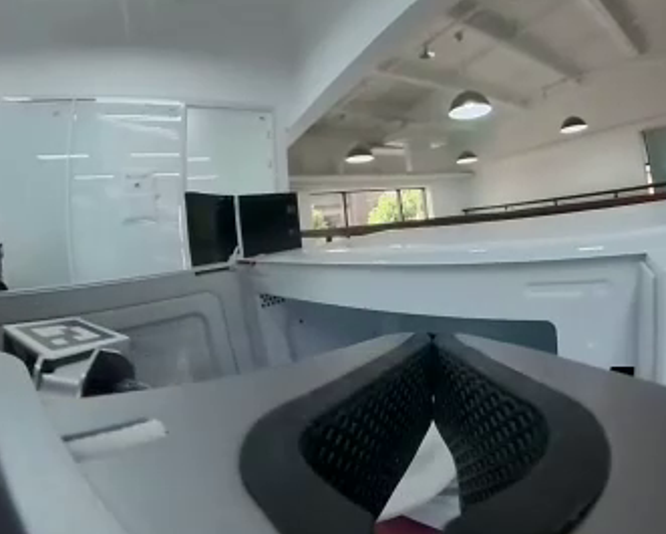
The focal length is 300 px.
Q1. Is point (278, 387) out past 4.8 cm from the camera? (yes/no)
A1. yes

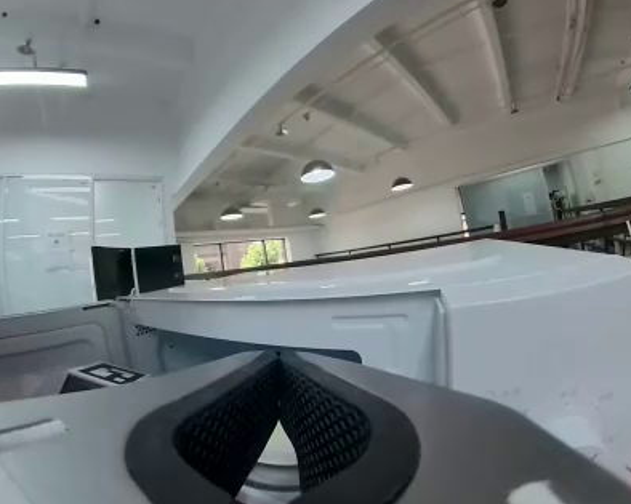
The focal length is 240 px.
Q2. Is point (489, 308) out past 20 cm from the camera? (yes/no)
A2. no

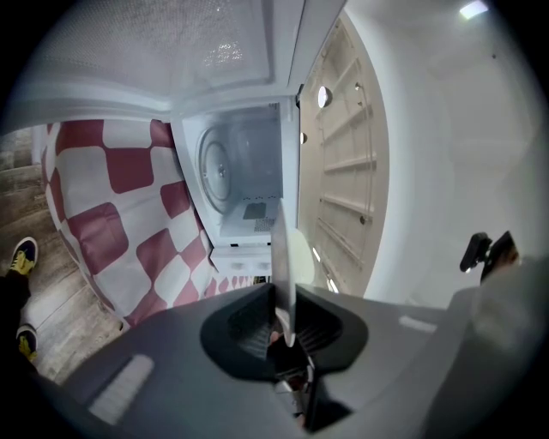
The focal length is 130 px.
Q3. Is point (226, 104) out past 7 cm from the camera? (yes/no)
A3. yes

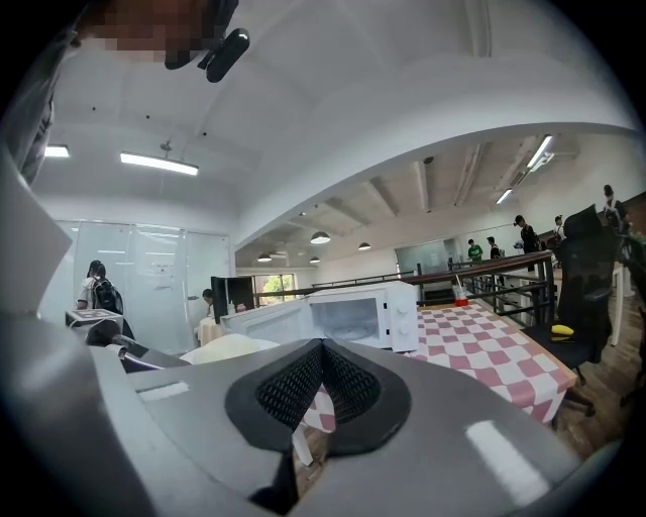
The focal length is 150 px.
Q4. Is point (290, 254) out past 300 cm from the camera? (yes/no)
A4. yes

